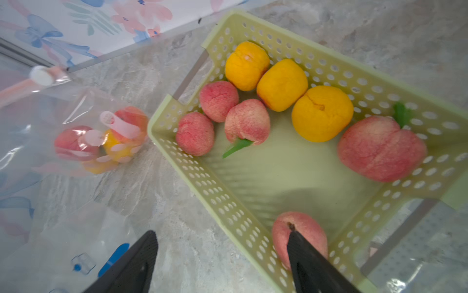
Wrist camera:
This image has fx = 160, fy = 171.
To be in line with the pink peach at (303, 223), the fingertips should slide nine centimetres to the right.
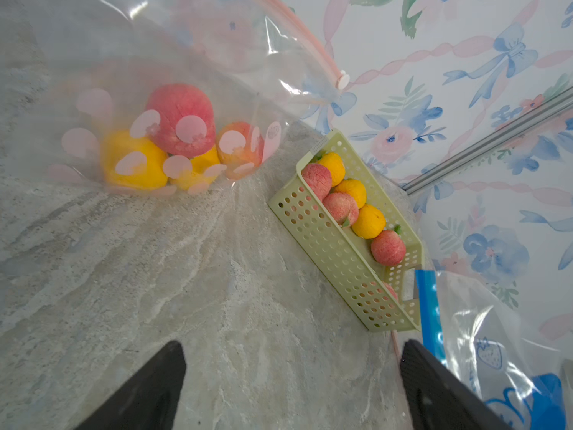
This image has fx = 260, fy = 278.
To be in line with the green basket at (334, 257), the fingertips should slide six centimetres to the right.
